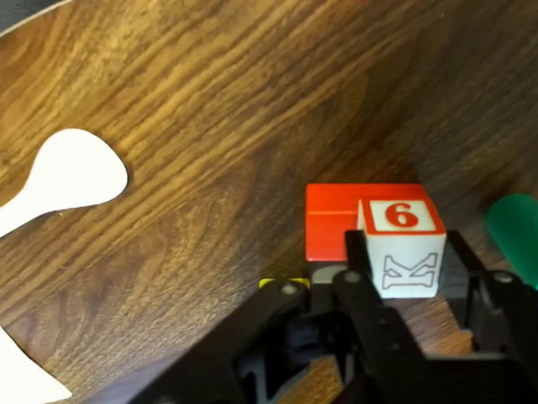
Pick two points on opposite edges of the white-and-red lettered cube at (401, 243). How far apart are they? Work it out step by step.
True size ~ 3.9 cm
Edges: (401, 199), (403, 297)
Size in pixels = sqrt((403 - 401)**2 + (297 - 199)**2) = 98 px
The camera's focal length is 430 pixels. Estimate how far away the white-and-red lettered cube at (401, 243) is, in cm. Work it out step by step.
Depth = focal length * true size / size in pixels = 430 * 3.9 / 98 = 17.1 cm
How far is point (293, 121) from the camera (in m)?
0.203
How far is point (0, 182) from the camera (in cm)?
21.6
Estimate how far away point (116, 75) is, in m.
0.189
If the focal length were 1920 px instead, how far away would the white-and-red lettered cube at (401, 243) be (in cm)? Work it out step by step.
Depth = focal length * true size / size in pixels = 1920 * 3.9 / 98 = 76.4 cm
